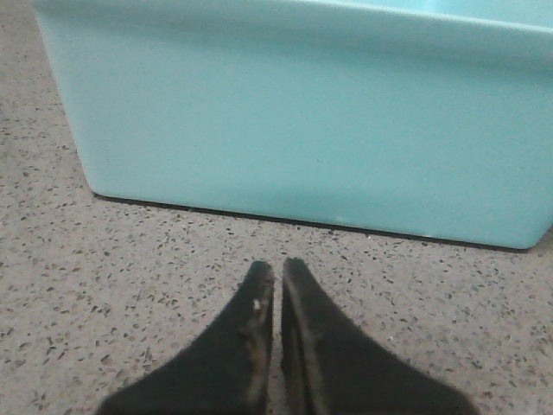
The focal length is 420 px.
**How far is point 184,78 to point 435,98? Report lengths in centimetres.**
9.3 cm

**How far off is point 29,144 from point 300,233? Report lengths in centimetres.**
16.3 cm

**Say how much deeper point 29,144 sits than point 96,308. Report lengths in centimetres.**
8.4 cm

**how far is point 442,16 from point 92,129 in real life
Report lengths in centimetres.**
14.0 cm

**How much further from the lens than point 442,16 is point 92,129? Report lengths in centimetres.**
4.1 cm

**Where along the depth axis is point 300,233, counting from the camera? Report lengths in centimetres.**
20.2 cm

